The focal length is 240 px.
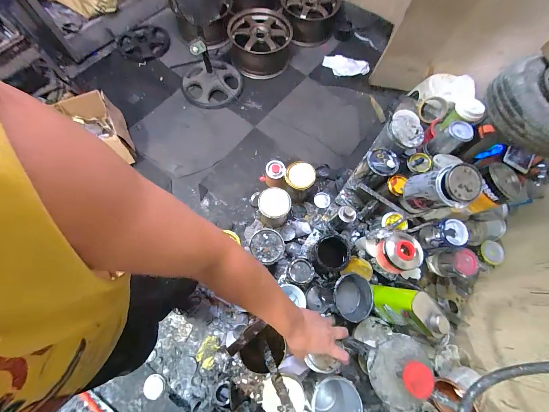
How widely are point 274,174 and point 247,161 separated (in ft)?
1.15

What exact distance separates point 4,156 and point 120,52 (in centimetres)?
221.9

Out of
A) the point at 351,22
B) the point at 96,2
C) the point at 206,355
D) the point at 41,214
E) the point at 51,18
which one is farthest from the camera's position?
the point at 351,22

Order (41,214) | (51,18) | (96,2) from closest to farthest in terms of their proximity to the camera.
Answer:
(41,214), (51,18), (96,2)

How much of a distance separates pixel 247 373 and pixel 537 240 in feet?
2.96

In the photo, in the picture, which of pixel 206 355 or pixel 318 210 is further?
pixel 318 210

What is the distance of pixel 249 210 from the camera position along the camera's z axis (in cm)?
141.3

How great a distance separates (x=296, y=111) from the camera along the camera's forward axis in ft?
5.74

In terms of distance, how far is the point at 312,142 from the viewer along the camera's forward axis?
162.7 centimetres

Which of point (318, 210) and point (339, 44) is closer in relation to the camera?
point (318, 210)

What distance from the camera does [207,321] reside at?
120.4cm

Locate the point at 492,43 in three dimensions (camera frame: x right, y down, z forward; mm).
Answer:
(1337, -995, 1461)

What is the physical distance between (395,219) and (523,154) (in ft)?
1.63

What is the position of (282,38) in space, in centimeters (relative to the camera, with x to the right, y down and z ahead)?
(5.5, -121.6, 172.5)

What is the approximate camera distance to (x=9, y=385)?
0.23m

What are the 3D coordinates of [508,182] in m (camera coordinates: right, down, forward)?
(0.627, -0.063, 0.639)

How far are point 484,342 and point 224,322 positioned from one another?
40.02 inches

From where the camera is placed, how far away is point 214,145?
1.65m

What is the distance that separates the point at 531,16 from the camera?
1.29 metres

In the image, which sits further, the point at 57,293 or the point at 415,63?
the point at 415,63

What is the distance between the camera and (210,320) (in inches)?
47.51

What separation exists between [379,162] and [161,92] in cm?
177.9

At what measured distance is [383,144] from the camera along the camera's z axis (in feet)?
2.69
